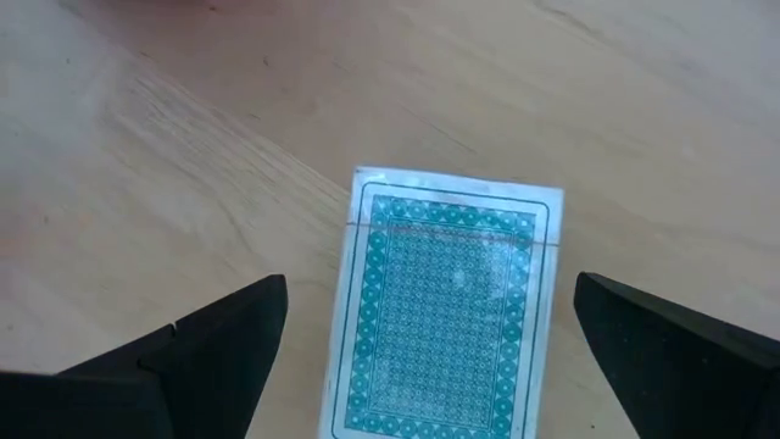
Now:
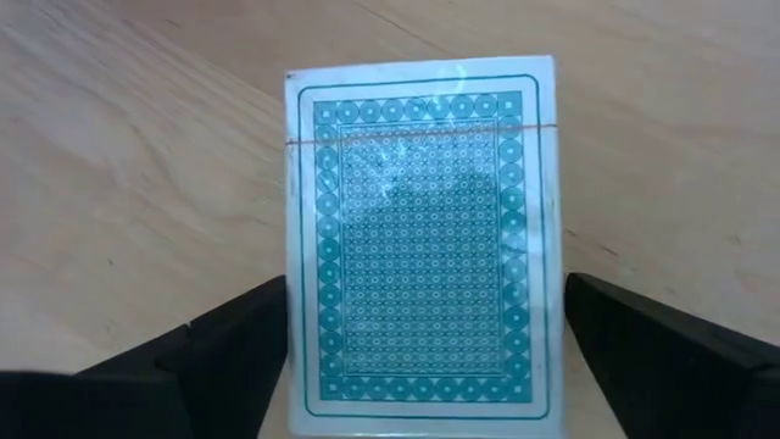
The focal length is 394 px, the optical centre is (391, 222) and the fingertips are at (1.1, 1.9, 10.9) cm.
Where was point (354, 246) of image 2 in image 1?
[388, 313]
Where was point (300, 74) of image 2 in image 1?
[366, 171]
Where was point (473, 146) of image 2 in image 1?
[492, 251]
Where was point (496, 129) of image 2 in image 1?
[512, 241]
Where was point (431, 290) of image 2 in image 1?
[443, 355]
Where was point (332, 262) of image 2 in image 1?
[369, 322]
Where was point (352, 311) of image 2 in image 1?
[379, 362]
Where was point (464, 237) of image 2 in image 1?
[475, 319]
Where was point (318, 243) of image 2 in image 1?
[361, 305]
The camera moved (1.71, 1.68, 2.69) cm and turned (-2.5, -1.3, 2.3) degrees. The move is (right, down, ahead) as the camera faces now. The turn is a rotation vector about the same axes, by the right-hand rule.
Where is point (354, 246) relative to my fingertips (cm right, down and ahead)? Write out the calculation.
Same point in image 1: (388, 313)
Lens distortion: small
Without the rotation = (388, 313) rotated by (2.5, 1.3, -2.3) degrees = (400, 295)
Disparity in y = 295 - 246 = 49 px
Pixels from centre = 295 - 222 = 73 px
Depth = (focal length * move down - pixels from centre * move ahead) / disparity = (394 * 1.68 - 73 * 2.69) / 49 = (661.92 - 196.37) / 49 = 465.55 / 49 = 9.5 cm
Right of the camera = (x - centre x) * depth / focal length = (354 - 391) * 9.5 / 394 = -0.9 cm
Down from the camera = (y - centre y) * depth / focal length = (246 - 222) * 9.5 / 394 = 0.6 cm
Offset = (right, down, depth) - fingertips = (-0.9, 0.6, 9.5) - (1.1, 1.9, 10.9) = (-2.0, -1.3, -1.4) cm
Would closing now pinch that exact spot? maybe
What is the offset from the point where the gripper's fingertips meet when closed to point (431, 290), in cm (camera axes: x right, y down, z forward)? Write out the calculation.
Same point in image 1: (443, 355)
Lens distortion: small
Without the rotation = (443, 355) rotated by (2.5, 1.3, -2.3) degrees = (456, 334)
Disparity in y = 334 - 290 = 44 px
Pixels from centre = 334 - 222 = 112 px
Depth = (focal length * move down - pixels from centre * move ahead) / disparity = (394 * 1.68 - 112 * 2.69) / 44 = (661.92 - 301.28) / 44 = 360.64 / 44 = 8.2 cm
Right of the camera = (x - centre x) * depth / focal length = (431 - 391) * 8.2 / 394 = 0.8 cm
Down from the camera = (y - centre y) * depth / focal length = (290 - 222) * 8.2 / 394 = 1.4 cm
Offset = (right, down, depth) - fingertips = (0.8, 1.4, 8.2) - (1.1, 1.9, 10.9) = (-0.3, -0.5, -2.7) cm
Would closing now pinch that exact spot? maybe
